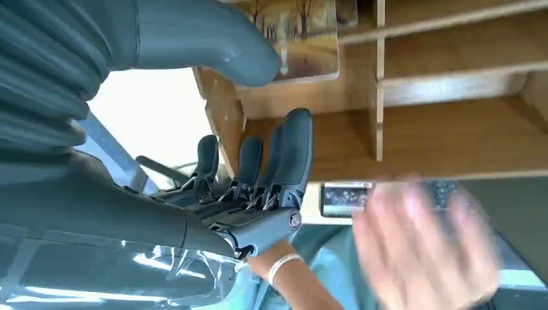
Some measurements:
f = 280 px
the surface at x=338, y=189-the surface at x=106, y=89 closer to camera ... the surface at x=106, y=89
3D dist the surface at x=106, y=89 to the surface at x=338, y=189 ... 34.6 cm
